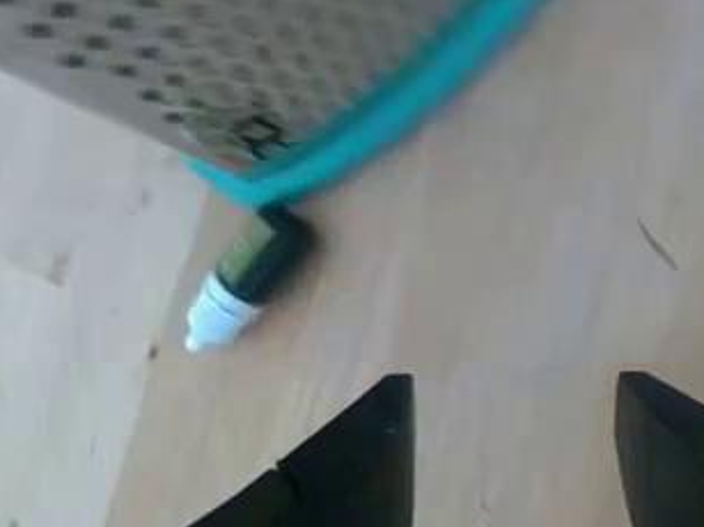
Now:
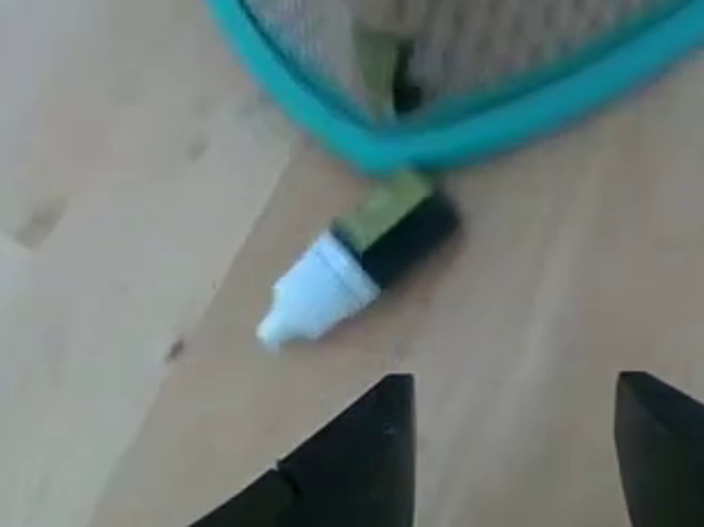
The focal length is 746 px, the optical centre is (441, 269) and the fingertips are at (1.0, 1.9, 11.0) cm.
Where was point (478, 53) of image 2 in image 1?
[306, 102]
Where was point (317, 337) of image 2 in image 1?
[228, 341]
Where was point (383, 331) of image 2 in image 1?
[276, 331]
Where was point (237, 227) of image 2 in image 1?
[178, 255]
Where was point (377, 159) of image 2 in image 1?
[254, 195]
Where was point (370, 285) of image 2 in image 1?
[247, 307]
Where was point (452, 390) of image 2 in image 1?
[325, 377]
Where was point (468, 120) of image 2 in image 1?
[315, 153]
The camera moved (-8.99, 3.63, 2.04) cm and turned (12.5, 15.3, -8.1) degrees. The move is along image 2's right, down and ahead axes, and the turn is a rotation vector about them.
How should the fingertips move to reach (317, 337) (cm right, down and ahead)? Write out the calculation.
Match in image 1: (228, 341)
Lens distortion: small
Corrected for the turn = (228, 341) rotated by (-12.5, -15.3, 8.1) degrees = (-51, 480)
Disparity in x = -51 - 317 = -368 px
Pixels from centre = -51 - 441 = -492 px
Depth = (focal length × move right - pixels from centre × move ahead) / disparity = (746 × (-8.99) - (-492) × 2.04) / (-368) = (-6706.54 - (-1003.68)) / (-368) = -5702.86 / (-368) = 15.5 cm
Right of the camera = (x - centre x) × depth / focal length = (317 - 441) × 15.5 / 746 = -2.6 cm
Down from the camera = (y - centre y) × depth / focal length = (337 - 269) × 15.5 / 746 = 1.4 cm
From the fingertips = (right, down, depth) - fingertips = (-2.6, 1.4, 15.5) - (1.0, 1.9, 11.0) = (-3.6, -0.5, 4.5) cm
Between the fingers? no
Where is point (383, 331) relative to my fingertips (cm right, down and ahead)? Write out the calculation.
Match in image 1: (276, 331)
Lens distortion: small
Corrected for the turn = (276, 331) rotated by (-12.5, -15.3, 8.1) degrees = (14, 474)
Disparity in x = 14 - 383 = -369 px
Pixels from centre = 14 - 441 = -427 px
Depth = (focal length × move right - pixels from centre × move ahead) / disparity = (746 × (-8.99) - (-427) × 2.04) / (-369) = (-6706.54 - (-871.08)) / (-369) = -5835.46 / (-369) = 15.8 cm
Right of the camera = (x - centre x) × depth / focal length = (383 - 441) × 15.8 / 746 = -1.2 cm
Down from the camera = (y - centre y) × depth / focal length = (331 - 269) × 15.8 / 746 = 1.3 cm
From the fingertips = (right, down, depth) - fingertips = (-1.2, 1.3, 15.8) - (1.0, 1.9, 11.0) = (-2.2, -0.6, 4.8) cm
Between the fingers? no
